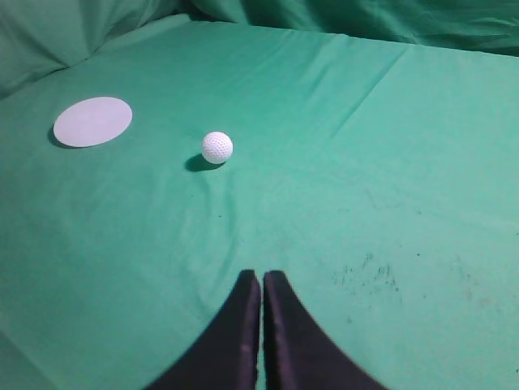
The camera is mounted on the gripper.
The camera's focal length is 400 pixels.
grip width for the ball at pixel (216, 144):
0.039 m
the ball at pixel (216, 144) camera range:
0.498 m
